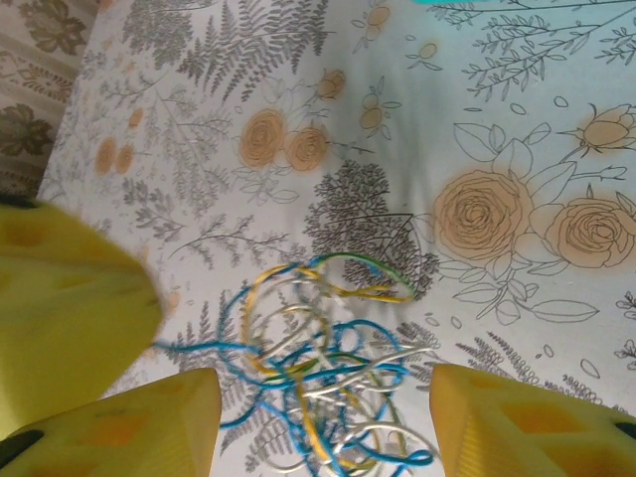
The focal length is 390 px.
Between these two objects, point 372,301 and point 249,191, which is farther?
point 249,191

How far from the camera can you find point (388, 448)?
169mm

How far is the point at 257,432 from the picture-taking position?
0.212 meters

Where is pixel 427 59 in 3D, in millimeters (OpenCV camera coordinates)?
(53, -89, 192)

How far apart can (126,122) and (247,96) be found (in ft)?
0.543

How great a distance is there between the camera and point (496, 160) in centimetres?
16.4

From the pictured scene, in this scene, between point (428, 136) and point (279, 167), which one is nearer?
point (428, 136)

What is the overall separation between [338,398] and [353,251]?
0.233 ft

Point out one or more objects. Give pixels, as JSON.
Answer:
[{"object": "cables", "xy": [308, 348]}]

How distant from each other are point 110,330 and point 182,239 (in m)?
0.215

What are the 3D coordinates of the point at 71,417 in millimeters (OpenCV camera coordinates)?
(-44, 32, 68)

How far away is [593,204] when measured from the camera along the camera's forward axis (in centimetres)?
14.1

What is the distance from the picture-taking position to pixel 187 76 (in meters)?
0.318

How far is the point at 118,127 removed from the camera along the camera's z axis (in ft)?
1.223

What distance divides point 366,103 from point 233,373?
0.172 metres

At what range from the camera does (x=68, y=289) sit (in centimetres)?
7.2

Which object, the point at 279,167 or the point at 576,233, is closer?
the point at 576,233

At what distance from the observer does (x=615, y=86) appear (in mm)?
144
